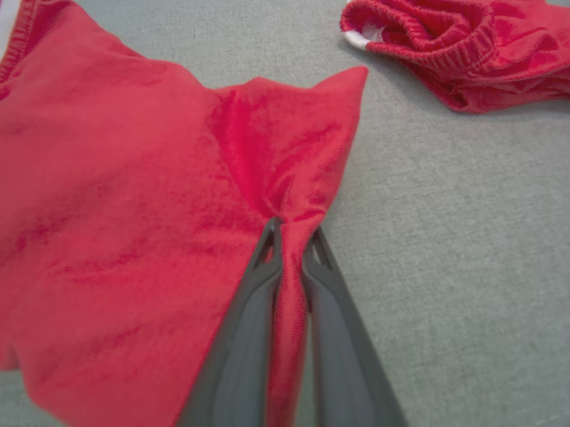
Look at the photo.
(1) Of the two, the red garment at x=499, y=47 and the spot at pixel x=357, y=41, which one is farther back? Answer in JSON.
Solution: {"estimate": "spot at pixel x=357, y=41"}
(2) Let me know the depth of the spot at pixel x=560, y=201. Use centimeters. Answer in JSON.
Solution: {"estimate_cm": 13.0}
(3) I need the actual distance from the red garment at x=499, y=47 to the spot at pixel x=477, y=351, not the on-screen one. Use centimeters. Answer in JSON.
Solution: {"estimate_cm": 14.3}
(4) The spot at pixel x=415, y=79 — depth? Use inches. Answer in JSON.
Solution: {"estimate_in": 6.9}
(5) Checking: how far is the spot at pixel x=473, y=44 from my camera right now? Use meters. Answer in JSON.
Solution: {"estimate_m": 0.130}
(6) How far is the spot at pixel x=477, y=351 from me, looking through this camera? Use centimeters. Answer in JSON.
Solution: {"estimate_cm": 10.1}
